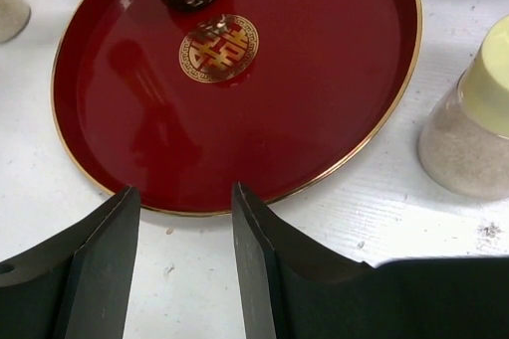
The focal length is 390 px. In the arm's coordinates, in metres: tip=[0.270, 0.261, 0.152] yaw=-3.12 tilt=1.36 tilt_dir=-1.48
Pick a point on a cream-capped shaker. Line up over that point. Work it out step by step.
Cream-capped shaker: pixel (475, 119)
Spot straight below the gripper: (257, 256)
Gap right in the picture ≈ 0.120 m
Gap up in the picture ≈ 0.037 m
Picture right, in the arm's axes = (cos(yaw), sin(yaw)) = (cos(-3.12), sin(-3.12)) = (-1.000, -0.022)
Picture up, in the arm's axes = (-sin(yaw), cos(yaw)) = (0.022, -1.000)
Move = gap right · picture right + gap up · picture up = 0.120 · (-1.000, -0.022) + 0.037 · (0.022, -1.000) = (-0.119, -0.040) m
Goal = tip + move = (0.270, 0.261) + (-0.119, -0.040) = (0.151, 0.221) m
Length of the move = √((-0.119)² + (-0.040)²) = 0.126 m
Lined up to begin with (within 0.02 m)? 0.126 ≥ 0.02, so no
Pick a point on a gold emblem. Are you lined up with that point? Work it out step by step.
Gold emblem: pixel (219, 47)
Spot straight below the gripper: (257, 256)
Gap right in the picture ≈ -0.015 m
Gap up in the picture ≈ 0.174 m
Picture right, in the arm's axes = (cos(yaw), sin(yaw)) = (cos(-3.12), sin(-3.12)) = (-1.000, -0.022)
Picture up, in the arm's axes = (-sin(yaw), cos(yaw)) = (0.022, -1.000)
Move = gap right · picture right + gap up · picture up = -0.015 · (-1.000, -0.022) + 0.174 · (0.022, -1.000) = (0.019, -0.174) m
Goal = tip + move = (0.270, 0.261) + (0.019, -0.174) = (0.289, 0.087) m
Length of the move = √(0.019² + (-0.174)²) = 0.175 m
Lined up (within 0.02 m)? 0.175 ≥ 0.02, so no
